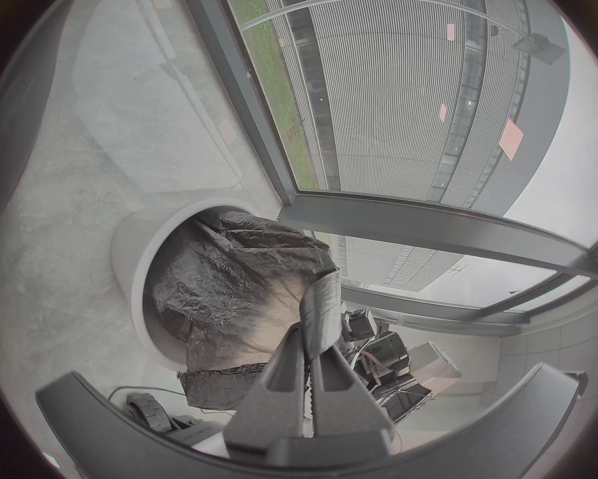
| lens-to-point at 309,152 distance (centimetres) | 56 |
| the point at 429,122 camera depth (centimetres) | 33 |
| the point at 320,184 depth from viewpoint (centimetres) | 68 |
